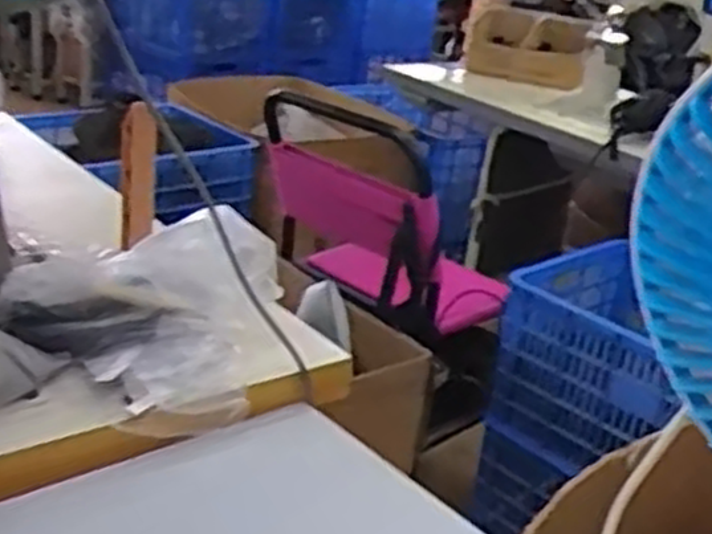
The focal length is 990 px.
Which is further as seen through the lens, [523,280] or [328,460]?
[523,280]

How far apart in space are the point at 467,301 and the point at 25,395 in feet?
3.49

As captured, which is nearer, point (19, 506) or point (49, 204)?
point (19, 506)

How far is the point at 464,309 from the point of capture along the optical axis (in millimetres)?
1809

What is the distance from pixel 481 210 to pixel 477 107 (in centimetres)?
29.1

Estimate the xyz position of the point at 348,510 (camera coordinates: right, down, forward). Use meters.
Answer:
(-0.007, 0.215, 0.874)

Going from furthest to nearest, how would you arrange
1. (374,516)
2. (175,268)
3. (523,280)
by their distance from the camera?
1. (523,280)
2. (175,268)
3. (374,516)

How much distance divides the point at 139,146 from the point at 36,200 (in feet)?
1.11

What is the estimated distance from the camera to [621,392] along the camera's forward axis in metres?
1.67

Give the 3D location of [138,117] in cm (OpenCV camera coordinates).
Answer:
(-23.4, -16.1, 106.5)

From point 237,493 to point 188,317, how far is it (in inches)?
7.24

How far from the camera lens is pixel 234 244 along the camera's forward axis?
3.322 feet

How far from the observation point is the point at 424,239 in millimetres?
1599

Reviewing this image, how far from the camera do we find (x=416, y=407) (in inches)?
59.33

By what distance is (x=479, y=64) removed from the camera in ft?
8.24

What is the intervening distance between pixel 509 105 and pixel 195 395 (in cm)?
178.0

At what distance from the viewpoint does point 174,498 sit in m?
0.85

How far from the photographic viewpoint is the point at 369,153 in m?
2.32

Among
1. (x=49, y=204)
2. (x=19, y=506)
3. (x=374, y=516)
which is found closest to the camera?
(x=19, y=506)

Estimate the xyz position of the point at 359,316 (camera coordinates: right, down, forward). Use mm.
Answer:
(6, 73, 1485)

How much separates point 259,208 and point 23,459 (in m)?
1.20

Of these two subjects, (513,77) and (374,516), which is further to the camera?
(513,77)

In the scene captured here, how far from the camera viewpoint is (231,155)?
212.1 centimetres
